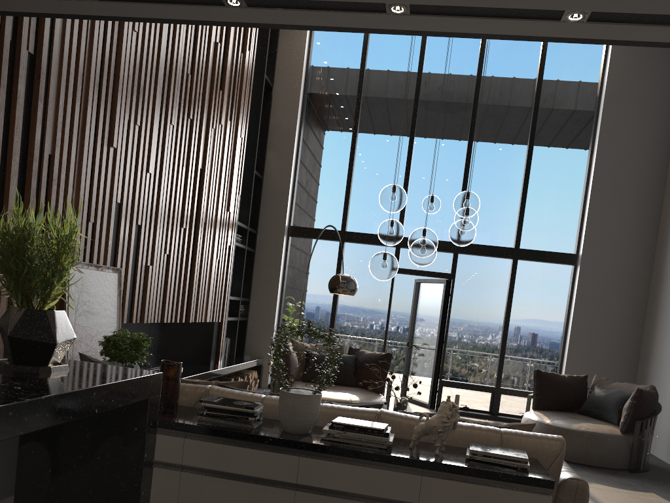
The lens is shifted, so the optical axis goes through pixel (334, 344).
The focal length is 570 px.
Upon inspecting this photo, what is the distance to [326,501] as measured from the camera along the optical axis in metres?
2.69

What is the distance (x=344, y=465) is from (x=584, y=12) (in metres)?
2.17

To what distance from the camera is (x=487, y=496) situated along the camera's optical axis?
2.58 metres

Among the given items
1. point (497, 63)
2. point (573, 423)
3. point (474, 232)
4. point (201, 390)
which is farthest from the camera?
point (497, 63)

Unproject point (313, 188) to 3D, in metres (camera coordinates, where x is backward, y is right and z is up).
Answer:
(-8.83, -0.33, 2.41)

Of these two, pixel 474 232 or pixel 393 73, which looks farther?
pixel 393 73

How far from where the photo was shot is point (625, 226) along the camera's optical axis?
26.0 ft

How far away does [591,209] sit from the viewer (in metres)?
7.98

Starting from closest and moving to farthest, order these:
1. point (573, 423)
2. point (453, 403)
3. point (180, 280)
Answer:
point (453, 403)
point (180, 280)
point (573, 423)

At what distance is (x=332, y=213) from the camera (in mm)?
8802

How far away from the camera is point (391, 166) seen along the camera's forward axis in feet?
28.3

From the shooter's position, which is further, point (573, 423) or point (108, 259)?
point (573, 423)

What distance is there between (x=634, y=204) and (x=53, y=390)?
338 inches

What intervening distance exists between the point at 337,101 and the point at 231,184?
2871 millimetres

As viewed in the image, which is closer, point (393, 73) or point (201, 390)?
point (201, 390)

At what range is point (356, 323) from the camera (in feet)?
28.9

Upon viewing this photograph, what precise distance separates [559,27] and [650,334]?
249 inches

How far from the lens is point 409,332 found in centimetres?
932

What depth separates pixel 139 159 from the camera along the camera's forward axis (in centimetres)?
470

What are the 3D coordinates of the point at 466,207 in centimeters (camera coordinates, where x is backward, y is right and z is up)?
(-449, 103, 107)

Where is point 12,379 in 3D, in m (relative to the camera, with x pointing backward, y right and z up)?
(-0.98, -0.55, -0.06)

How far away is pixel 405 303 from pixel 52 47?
22894 mm

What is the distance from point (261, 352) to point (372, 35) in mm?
5059
